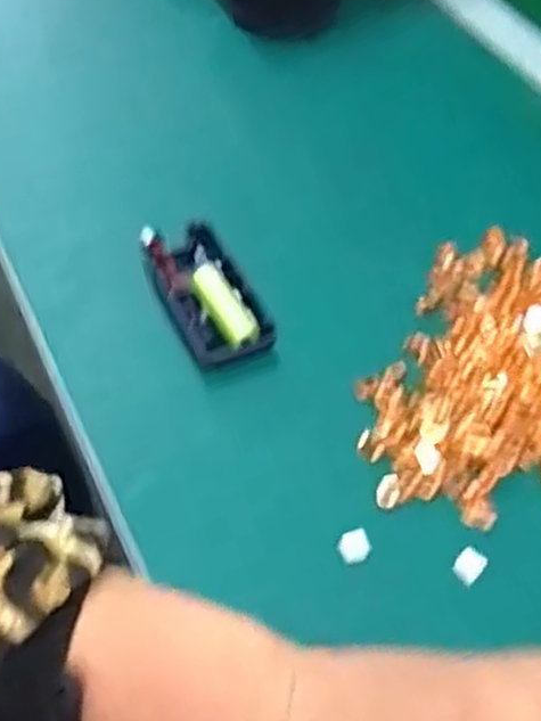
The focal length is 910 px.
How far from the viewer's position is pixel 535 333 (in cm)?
50.0

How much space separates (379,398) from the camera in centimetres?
47.4

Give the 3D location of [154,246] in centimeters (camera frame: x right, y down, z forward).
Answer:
(-6.6, -6.5, 50.4)

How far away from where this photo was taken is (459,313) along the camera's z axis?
0.51 meters

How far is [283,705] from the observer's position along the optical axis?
30.5 cm

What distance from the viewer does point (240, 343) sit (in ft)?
1.55

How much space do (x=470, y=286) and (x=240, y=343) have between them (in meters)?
0.14

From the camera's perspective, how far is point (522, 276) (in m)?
0.53

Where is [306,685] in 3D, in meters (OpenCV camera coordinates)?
(0.010, 0.102, 0.310)

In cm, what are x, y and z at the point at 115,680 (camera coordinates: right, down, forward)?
(-5.0, 10.0, 30.0)

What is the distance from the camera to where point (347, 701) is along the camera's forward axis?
0.30 meters

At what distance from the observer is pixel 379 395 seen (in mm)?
475

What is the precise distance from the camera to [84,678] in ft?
0.98

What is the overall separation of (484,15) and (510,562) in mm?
492
